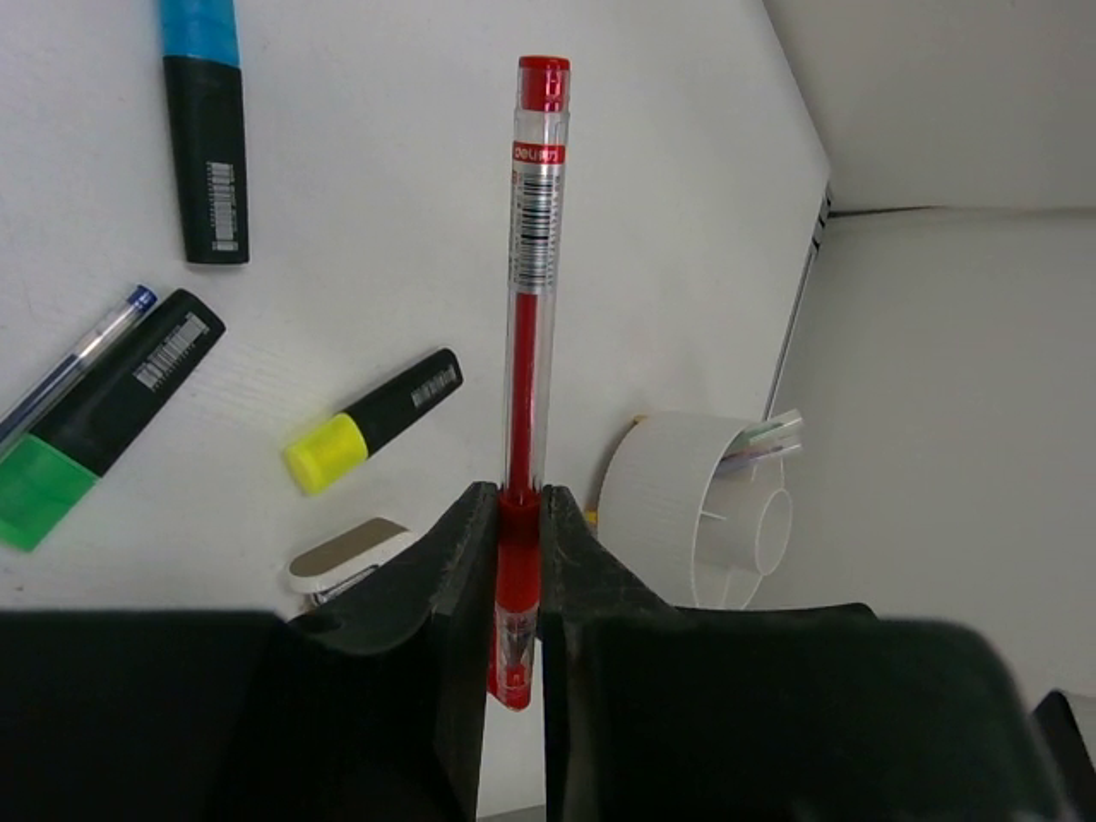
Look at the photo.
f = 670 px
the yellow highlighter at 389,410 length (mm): 103
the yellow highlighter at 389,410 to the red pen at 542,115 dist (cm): 23.8
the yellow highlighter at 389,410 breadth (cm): 2.4
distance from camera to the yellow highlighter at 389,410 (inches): 12.9
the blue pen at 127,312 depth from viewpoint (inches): 9.6
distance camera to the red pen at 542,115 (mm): 106
